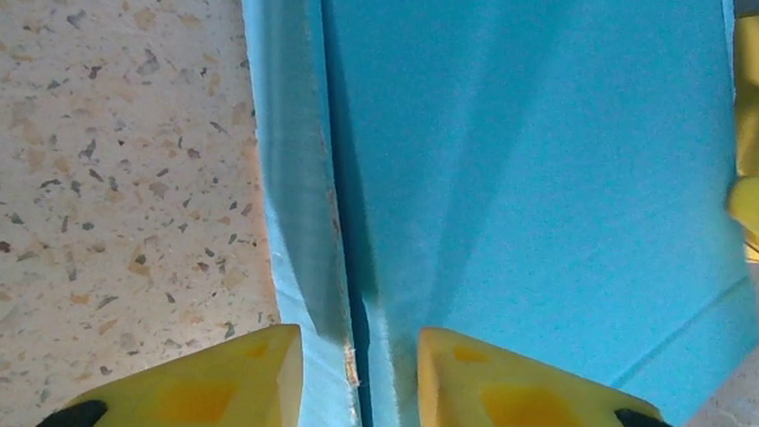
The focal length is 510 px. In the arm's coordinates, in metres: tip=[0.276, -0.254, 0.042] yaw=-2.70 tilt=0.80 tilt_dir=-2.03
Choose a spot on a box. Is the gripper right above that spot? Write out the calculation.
Box: at (522, 156)
Spot straight below the gripper: (358, 354)
Offset right in the picture: about 0.045 m
Offset up in the picture: about 0.037 m
Picture right, in the arm's axes = (cos(yaw), sin(yaw)) = (cos(-2.70), sin(-2.70)) = (-0.904, -0.427)
Picture up, in the arm's axes = (-sin(yaw), cos(yaw)) = (0.427, -0.904)
Move = offset right * picture right + offset up * picture up = 0.045 * (-0.904, -0.427) + 0.037 * (0.427, -0.904) = (-0.025, -0.053) m
New position = tip + move = (0.276, -0.254) + (-0.025, -0.053) = (0.251, -0.307) m
Length of the move = sqrt((-0.025)^2 + (-0.053)^2) = 0.059 m
Lined up (within 0.02 m)? 0.059 >= 0.02, so no
